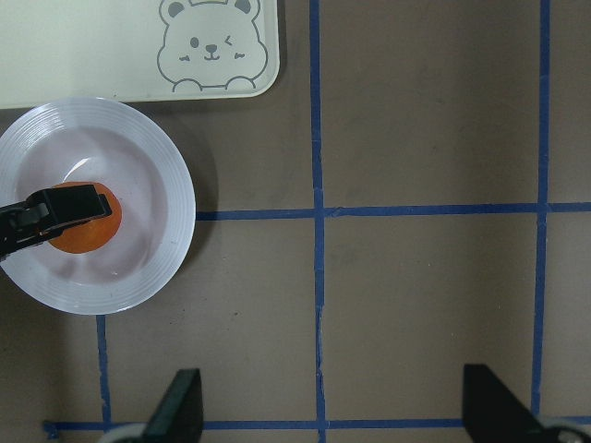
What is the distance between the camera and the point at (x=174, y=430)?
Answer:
4.6 inches
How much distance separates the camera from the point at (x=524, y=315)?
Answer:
18.5 inches
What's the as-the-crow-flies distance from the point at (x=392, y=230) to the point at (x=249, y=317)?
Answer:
7.3 inches
